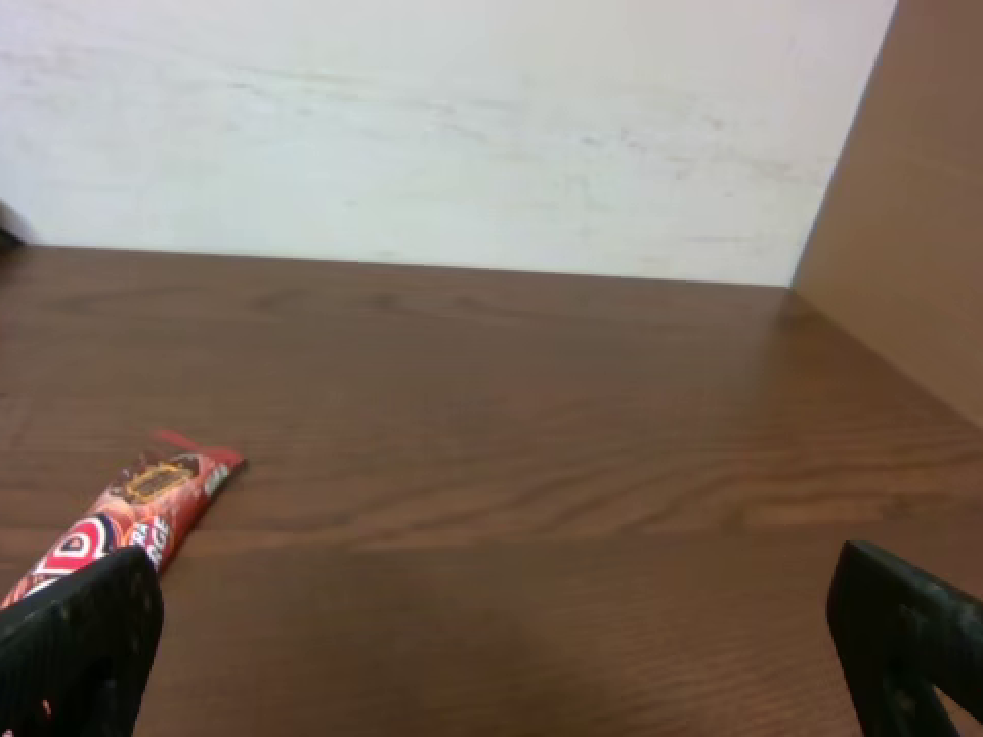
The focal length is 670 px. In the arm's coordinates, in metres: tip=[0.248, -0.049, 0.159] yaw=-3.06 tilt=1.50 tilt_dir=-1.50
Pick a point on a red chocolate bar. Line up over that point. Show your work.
Red chocolate bar: at (154, 500)
Going straight down, the gripper lands: below the image
Offset right in the image ≈ -0.128 m
Offset up in the image ≈ 0.158 m
Image right, in the arm's axes = (cos(yaw), sin(yaw)) = (cos(-3.06), sin(-3.06)) = (-0.997, -0.082)
Image up, in the arm's axes = (-sin(yaw), cos(yaw)) = (0.082, -0.997)
Move = offset right · image right + offset up · image up = -0.128 · (-0.997, -0.082) + 0.158 · (0.082, -0.997) = (0.141, -0.147) m
Target = tip + move = (0.248, -0.049) + (0.141, -0.147) = (0.389, -0.196) m
Length of the move = √(0.141² + (-0.147)²) = 0.204 m
Lined up before the move (within 0.02 m)? 0.204 ≥ 0.02, so no
